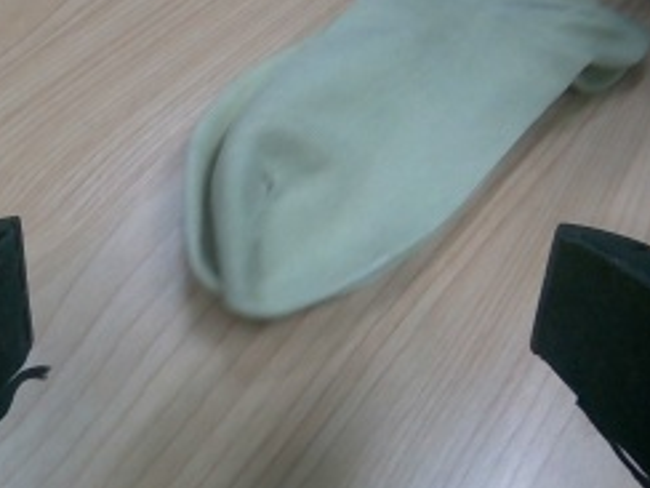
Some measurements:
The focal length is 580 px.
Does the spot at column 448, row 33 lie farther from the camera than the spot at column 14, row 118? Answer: yes
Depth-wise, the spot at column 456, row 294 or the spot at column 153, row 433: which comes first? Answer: spot at column 153, row 433
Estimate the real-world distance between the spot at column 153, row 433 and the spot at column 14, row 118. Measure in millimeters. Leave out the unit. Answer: 106
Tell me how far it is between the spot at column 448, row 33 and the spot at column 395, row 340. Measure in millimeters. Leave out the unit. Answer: 112
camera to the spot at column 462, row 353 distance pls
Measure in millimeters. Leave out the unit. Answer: 157
